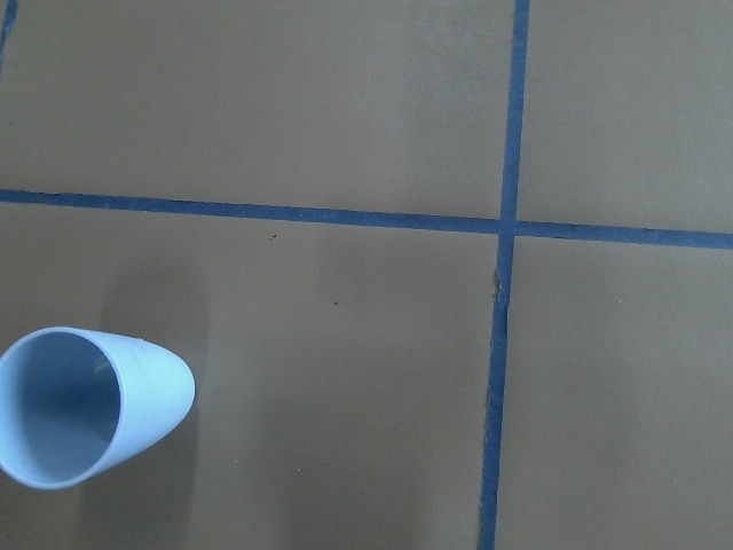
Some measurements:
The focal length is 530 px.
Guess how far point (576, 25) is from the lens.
366 mm
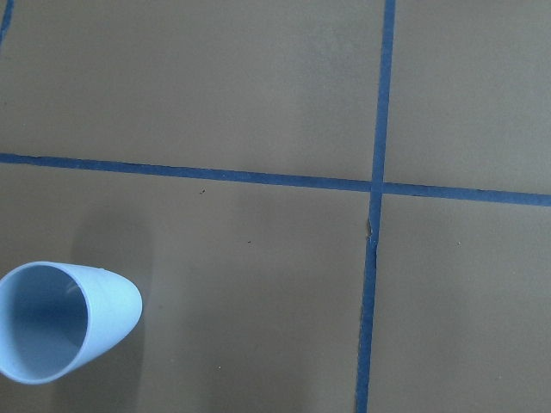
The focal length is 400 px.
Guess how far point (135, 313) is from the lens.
342 mm
